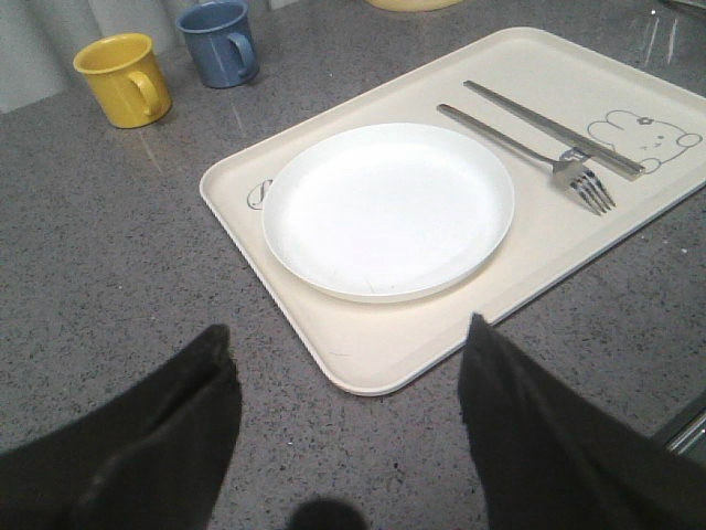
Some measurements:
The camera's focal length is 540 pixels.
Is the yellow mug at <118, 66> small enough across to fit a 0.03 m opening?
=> No
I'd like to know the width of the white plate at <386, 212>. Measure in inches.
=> 7.1 in
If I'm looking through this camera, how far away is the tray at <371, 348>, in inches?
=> 13.0 in
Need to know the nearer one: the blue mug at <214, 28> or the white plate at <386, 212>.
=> The white plate
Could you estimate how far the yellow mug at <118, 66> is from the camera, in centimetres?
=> 50.0 cm
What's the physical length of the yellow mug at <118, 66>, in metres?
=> 0.091 m
